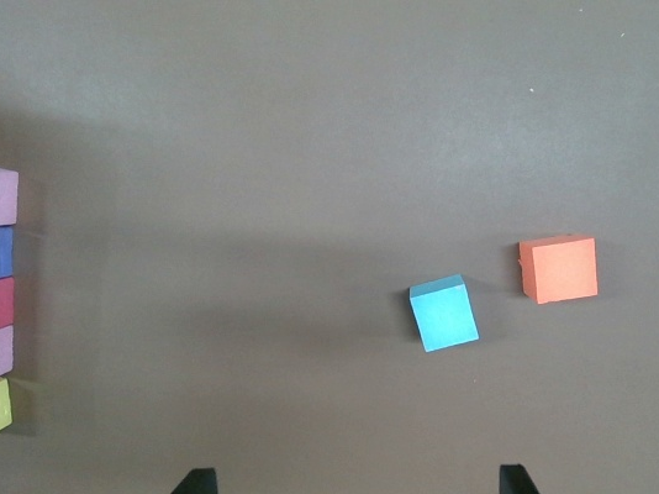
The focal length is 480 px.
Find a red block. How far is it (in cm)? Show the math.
Pixel: (3, 287)
Edge pixels: (4, 278), (4, 326)
Apparent size = 326 - 278 = 48 px
Actual size ~ 5.8 cm
Depth = focal length * actual size / apparent size = 480 * 5.8 / 48 = 58.0 cm
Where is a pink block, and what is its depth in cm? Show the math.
Pixel: (6, 179)
Edge pixels: (6, 169), (6, 225)
Apparent size = 225 - 169 = 56 px
Actual size ~ 6.2 cm
Depth = focal length * actual size / apparent size = 480 * 6.2 / 56 = 53.1 cm
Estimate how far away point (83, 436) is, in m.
0.61
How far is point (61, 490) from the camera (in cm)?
62.7
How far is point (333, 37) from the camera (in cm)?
48.9
